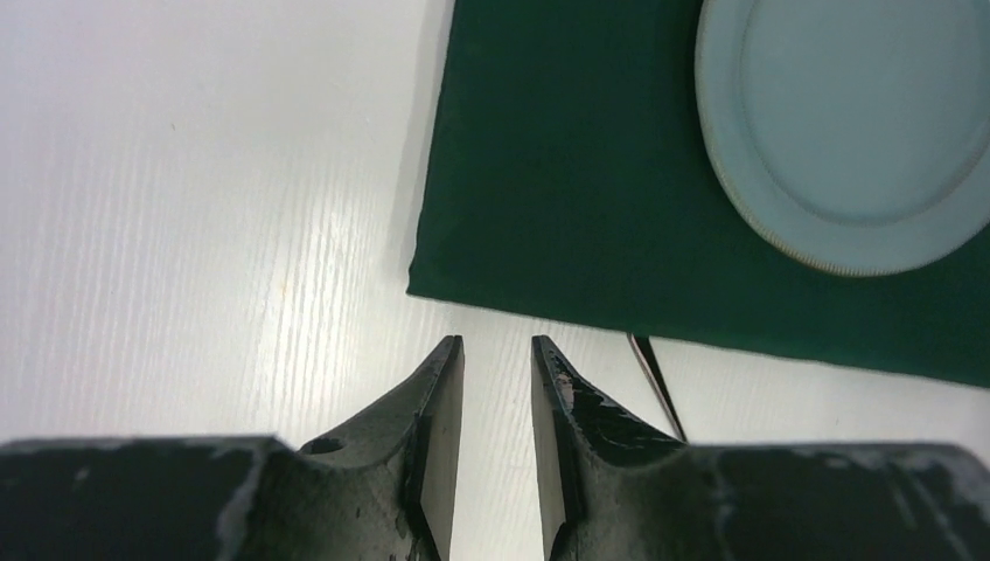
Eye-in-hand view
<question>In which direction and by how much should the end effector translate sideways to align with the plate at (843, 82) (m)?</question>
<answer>Maybe 0.191 meters to the right.</answer>
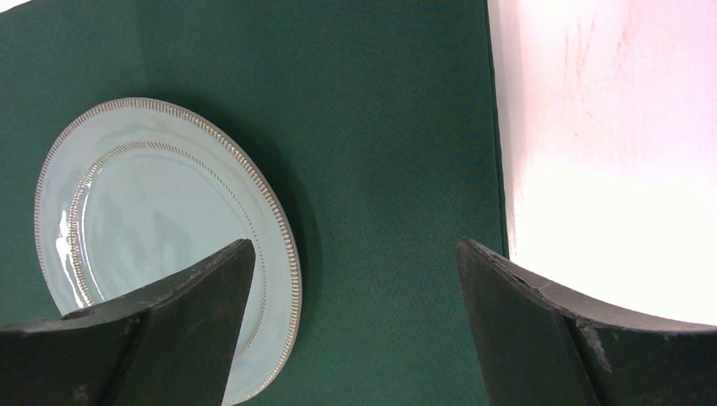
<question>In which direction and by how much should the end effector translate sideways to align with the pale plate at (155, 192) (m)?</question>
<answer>Maybe 0.137 meters to the left.</answer>
